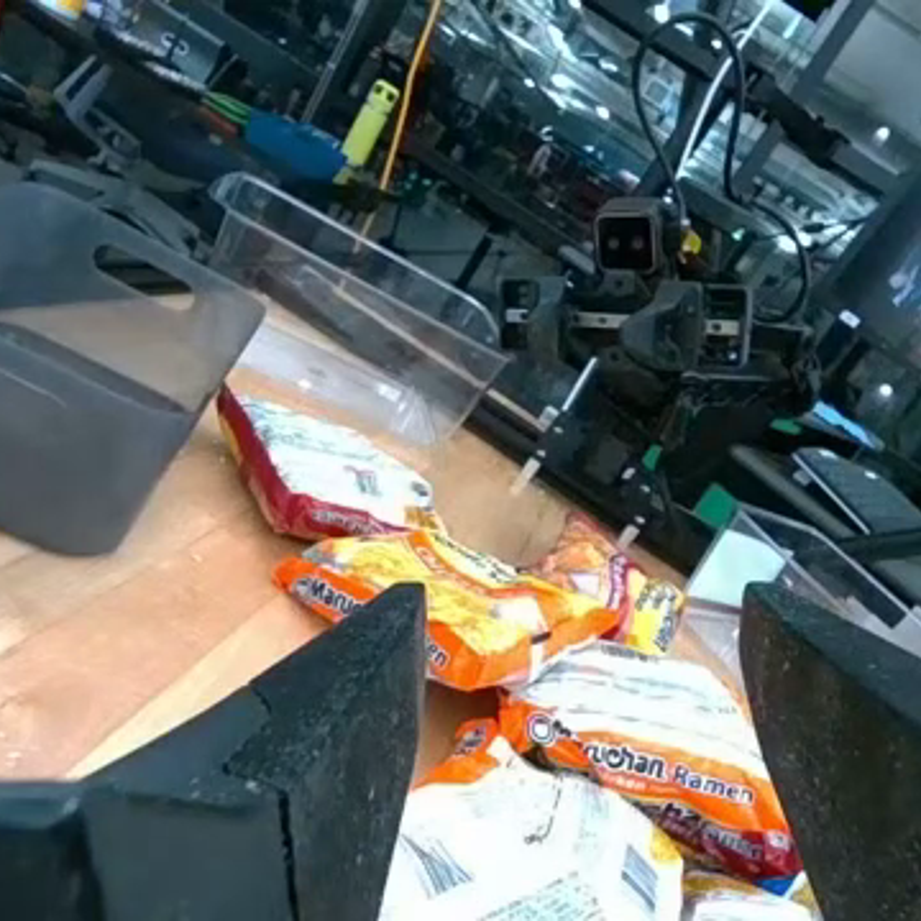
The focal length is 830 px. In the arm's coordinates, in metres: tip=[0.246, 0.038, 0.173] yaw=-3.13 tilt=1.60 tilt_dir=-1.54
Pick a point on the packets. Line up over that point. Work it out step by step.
Packets: at (446, 594)
Where the gripper would land: below the picture
Gap right in the picture ≈ 0.035 m
Gap up in the picture ≈ 0.247 m
Picture right, in the arm's axes = (cos(yaw), sin(yaw)) = (cos(-3.13), sin(-3.13)) = (-1.000, -0.012)
Picture up, in the arm's axes = (-sin(yaw), cos(yaw)) = (0.012, -1.000)
Move = gap right * picture right + gap up * picture up = 0.035 * (-1.000, -0.012) + 0.247 * (0.012, -1.000) = (-0.032, -0.247) m
Goal = tip + move = (0.246, 0.038) + (-0.032, -0.247) = (0.214, -0.209) m
Distance to move = sqrt((-0.032)^2 + (-0.247)^2) = 0.249 m
Lined up to begin with (within 0.02 m)? 0.249 >= 0.02, so no
